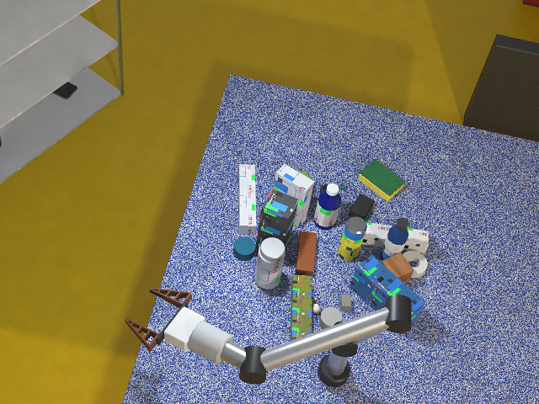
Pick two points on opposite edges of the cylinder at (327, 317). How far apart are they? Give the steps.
True size ≈ 5.9 cm
Endpoints: (319, 323), (339, 310)
Apparent size = √((339 − 319)² + (323 − 310)²) = 24 px
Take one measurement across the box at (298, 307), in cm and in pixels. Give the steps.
True size ≈ 4.9 cm
Endpoints: (290, 307), (310, 307)
Apparent size = 310 − 290 = 20 px
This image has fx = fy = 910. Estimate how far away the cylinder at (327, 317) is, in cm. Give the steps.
Depth = focal length × true size ÷ apparent size = 910 × 5.9 ÷ 24 = 223.7 cm
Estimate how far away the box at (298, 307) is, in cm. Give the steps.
Depth = focal length × true size ÷ apparent size = 910 × 4.9 ÷ 20 = 222.9 cm
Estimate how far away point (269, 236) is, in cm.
224.6
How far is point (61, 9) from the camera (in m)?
2.985
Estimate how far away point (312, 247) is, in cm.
233.2
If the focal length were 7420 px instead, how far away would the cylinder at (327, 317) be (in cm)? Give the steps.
Depth = focal length × true size ÷ apparent size = 7420 × 5.9 ÷ 24 = 1824.1 cm
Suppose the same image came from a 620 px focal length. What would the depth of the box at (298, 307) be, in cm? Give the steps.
Depth = focal length × true size ÷ apparent size = 620 × 4.9 ÷ 20 = 151.9 cm
